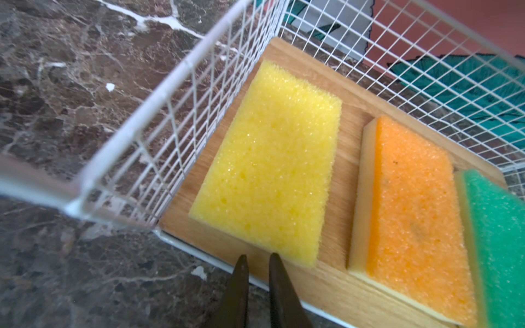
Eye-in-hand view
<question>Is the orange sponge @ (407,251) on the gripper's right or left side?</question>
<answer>right</answer>
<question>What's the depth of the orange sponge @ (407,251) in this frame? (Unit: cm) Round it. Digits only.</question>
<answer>11</answer>
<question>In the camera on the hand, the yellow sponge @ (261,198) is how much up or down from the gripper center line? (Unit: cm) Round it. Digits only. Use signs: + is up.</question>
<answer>2</answer>
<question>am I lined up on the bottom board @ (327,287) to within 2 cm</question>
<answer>Nope.</answer>
